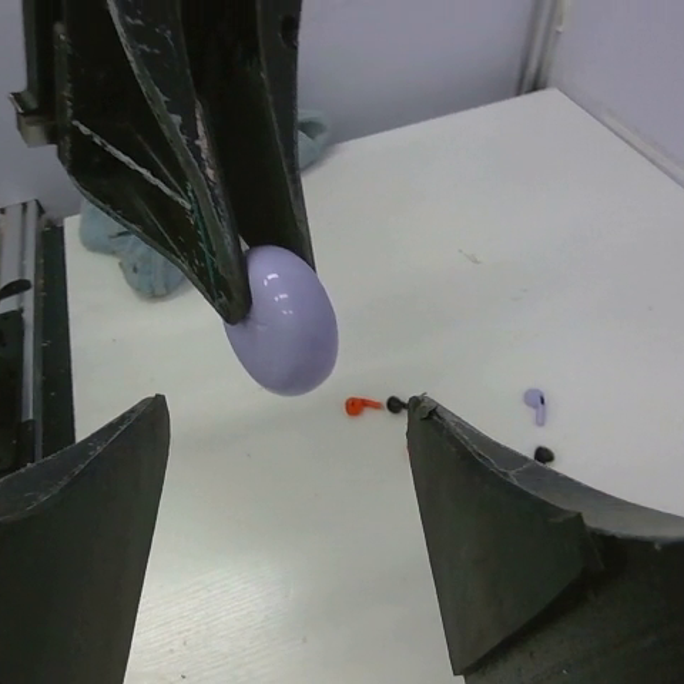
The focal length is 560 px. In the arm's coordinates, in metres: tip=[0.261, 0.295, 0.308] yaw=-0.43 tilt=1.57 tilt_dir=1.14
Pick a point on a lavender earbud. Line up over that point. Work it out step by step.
Lavender earbud: at (533, 398)
Spot straight below the gripper: (327, 641)
Gap right in the image ≈ 0.184 m
Gap up in the image ≈ 0.182 m
Image right, in the arm's axes = (cos(yaw), sin(yaw)) = (cos(-0.43), sin(-0.43)) = (0.909, -0.417)
Image up, in the arm's axes = (-sin(yaw), cos(yaw)) = (0.417, 0.909)
Move = gap right · image right + gap up · image up = 0.184 · (0.909, -0.417) + 0.182 · (0.417, 0.909) = (0.243, 0.089) m
Target = tip + move = (0.261, 0.295) + (0.243, 0.089) = (0.504, 0.384) m
Distance to move = √(0.243² + 0.089²) = 0.259 m
Already lined up (within 0.02 m)? 0.259 ≥ 0.02, so no
